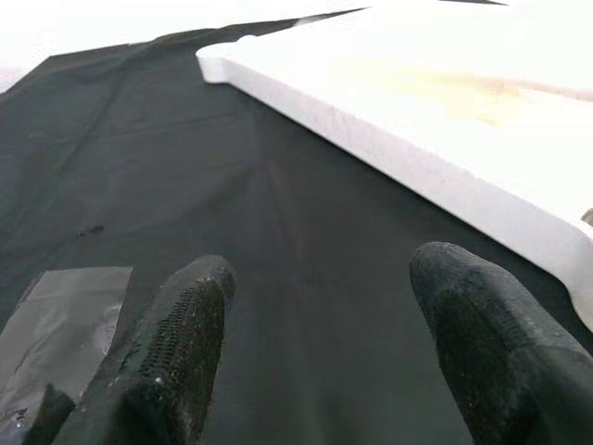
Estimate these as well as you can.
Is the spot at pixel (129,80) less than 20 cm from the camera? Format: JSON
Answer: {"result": false}
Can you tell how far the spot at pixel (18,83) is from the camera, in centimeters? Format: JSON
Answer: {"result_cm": 51.7}
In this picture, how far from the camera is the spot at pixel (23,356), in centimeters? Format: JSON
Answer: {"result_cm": 19.8}
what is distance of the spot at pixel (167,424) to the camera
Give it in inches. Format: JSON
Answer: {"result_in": 2.4}
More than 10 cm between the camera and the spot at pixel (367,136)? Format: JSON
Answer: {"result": true}
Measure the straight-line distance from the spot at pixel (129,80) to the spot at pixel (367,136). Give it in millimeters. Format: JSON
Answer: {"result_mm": 375}
